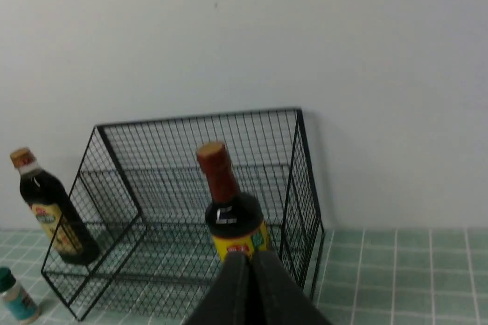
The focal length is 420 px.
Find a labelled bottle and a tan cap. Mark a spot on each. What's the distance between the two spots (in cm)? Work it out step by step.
Labelled bottle: at (44, 195), depth ≈ 68.3 cm
Tan cap: at (21, 156), depth ≈ 66.0 cm
Gap in the image plane ≈ 6.5 cm
Depth gap = 68.3 − 66.0 = 2.3 cm
Straight-line distance = √(gap in the image plane² + depth gap²) = √(6.5² + 2.3²) = 6.9 cm
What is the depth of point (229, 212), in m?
0.460
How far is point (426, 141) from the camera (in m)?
0.570
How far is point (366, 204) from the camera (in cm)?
65.9
